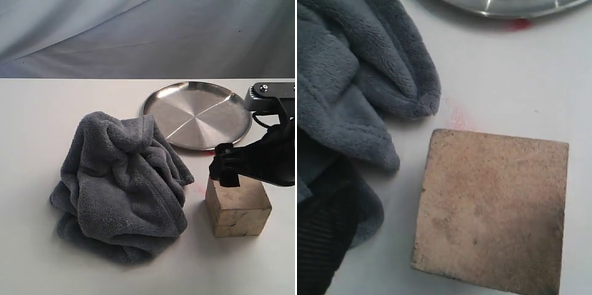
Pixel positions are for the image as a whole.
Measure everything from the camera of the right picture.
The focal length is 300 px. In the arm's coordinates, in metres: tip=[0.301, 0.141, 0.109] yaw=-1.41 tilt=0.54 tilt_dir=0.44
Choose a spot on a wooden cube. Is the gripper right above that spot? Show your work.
Wooden cube: pixel (492, 210)
Where the gripper would land: (489, 211)
Offset right in the image: about 0.001 m
Offset up in the image: about 0.001 m
Image right, in the arm's axes = (cos(yaw), sin(yaw)) = (cos(-1.41), sin(-1.41)) = (0.160, -0.987)
Image up, in the arm's axes = (-sin(yaw), cos(yaw)) = (0.987, 0.160)
Move = offset right * image right + offset up * image up = 0.001 * (0.160, -0.987) + 0.001 * (0.987, 0.160) = (0.001, -0.001) m
New position = tip + move = (0.301, 0.141) + (0.001, -0.001) = (0.302, 0.140) m
Distance to move = sqrt(0.001^2 + (-0.001)^2) = 0.001 m
Lined up (within 0.02 m)? 0.001 < 0.02, so yes
